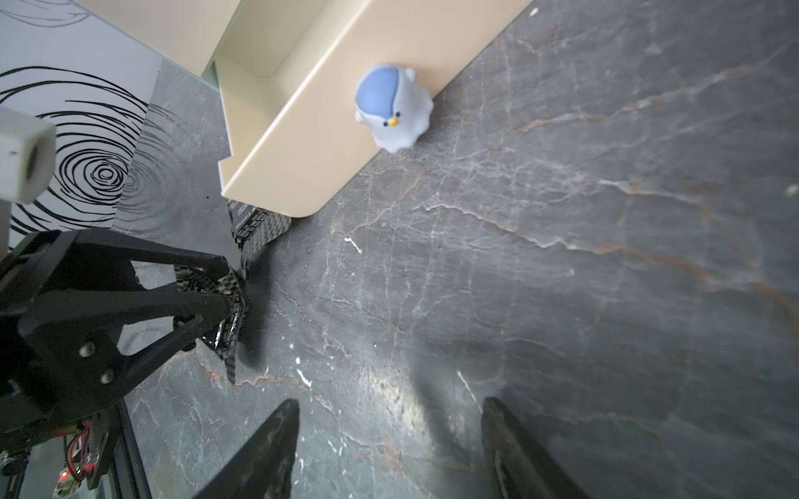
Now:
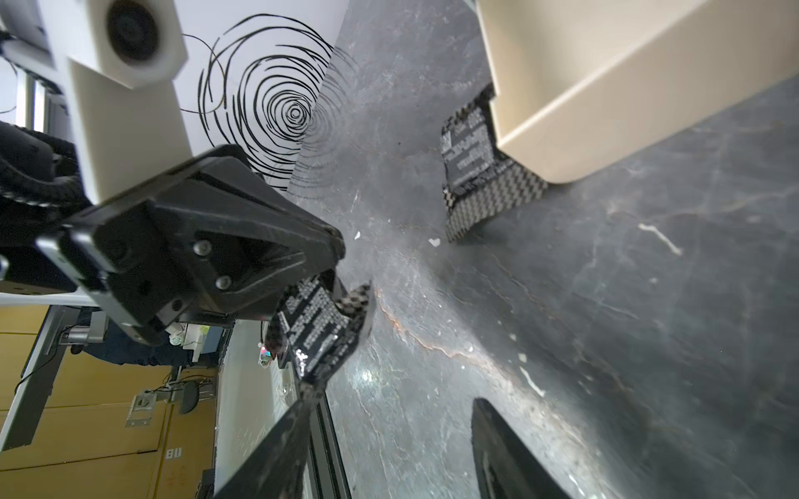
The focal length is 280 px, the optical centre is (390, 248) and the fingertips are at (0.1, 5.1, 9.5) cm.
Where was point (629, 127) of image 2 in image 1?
[316, 176]
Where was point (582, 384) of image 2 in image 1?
[329, 364]
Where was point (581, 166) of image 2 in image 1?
[309, 203]
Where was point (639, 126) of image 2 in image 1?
[323, 175]
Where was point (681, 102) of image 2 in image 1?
[335, 159]
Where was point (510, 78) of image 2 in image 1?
[247, 143]
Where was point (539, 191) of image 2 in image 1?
[287, 225]
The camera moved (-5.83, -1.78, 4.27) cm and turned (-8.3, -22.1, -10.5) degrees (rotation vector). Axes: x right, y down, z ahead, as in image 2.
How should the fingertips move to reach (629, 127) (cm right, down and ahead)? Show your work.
Match in image 1: (316, 176)
Lens distortion: small
With the camera's turn undone = (316, 176) rotated by (8.3, 22.1, 10.5) degrees = (443, 129)
Parallax in x = 443 - 629 = -186 px
Pixels from centre = 443 - 390 = 53 px
Depth = (focal length * move right - pixels from centre * move ahead) / parallax = (280 * (-5.83) - 53 * 4.27) / (-186) = (-1632.4 - 226.31) / (-186) = -1858.71 / (-186) = 10.0 cm
Right of the camera ≈ 8.6 cm
Down from the camera ≈ -4.0 cm
Offset = (right, down, depth) - fingertips = (8.6, -4.0, 10.0) - (0.1, 5.1, 9.5) = (8.5, -9.1, 0.5) cm
Would closing now pinch that exact spot? no
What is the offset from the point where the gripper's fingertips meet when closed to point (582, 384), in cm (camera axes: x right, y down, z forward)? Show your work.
Match in image 1: (329, 364)
Lens distortion: small
With the camera's turn undone = (329, 364) rotated by (8.3, 22.1, 10.5) degrees = (423, 314)
Parallax in x = 423 - 582 = -159 px
Pixels from centre = 423 - 390 = 33 px
Depth = (focal length * move right - pixels from centre * move ahead) / parallax = (280 * (-5.83) - 33 * 4.27) / (-159) = (-1632.4 - 140.91) / (-159) = -1773.31 / (-159) = 11.2 cm
Right of the camera ≈ 7.7 cm
Down from the camera ≈ 5.1 cm
Offset = (right, down, depth) - fingertips = (7.7, 5.1, 11.2) - (0.1, 5.1, 9.5) = (7.6, 0.0, 1.7) cm
Would closing now pinch that exact spot? no
